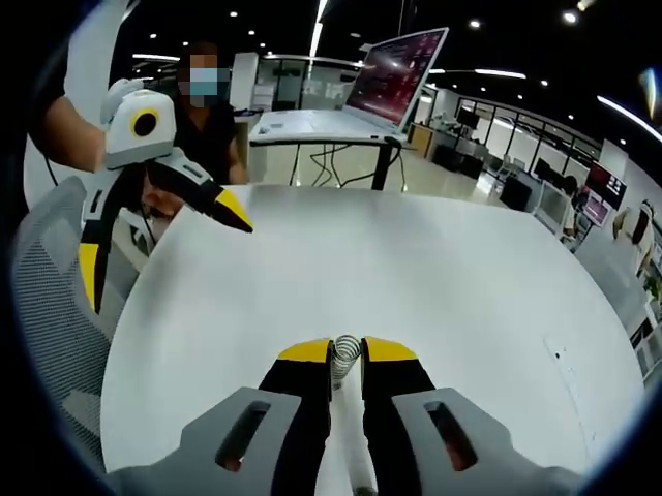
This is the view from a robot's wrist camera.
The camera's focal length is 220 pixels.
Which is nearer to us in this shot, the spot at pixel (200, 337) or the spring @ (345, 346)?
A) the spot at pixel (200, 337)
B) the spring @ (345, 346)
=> B
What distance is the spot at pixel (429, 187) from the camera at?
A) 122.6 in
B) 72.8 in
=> A
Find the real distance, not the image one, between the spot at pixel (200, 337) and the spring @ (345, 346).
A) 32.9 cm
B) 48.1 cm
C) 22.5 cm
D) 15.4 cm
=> D
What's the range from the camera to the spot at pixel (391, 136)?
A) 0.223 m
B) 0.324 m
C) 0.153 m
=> B
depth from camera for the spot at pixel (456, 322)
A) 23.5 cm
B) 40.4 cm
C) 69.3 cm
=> A
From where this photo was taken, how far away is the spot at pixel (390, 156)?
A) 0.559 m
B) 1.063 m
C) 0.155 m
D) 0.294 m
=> A
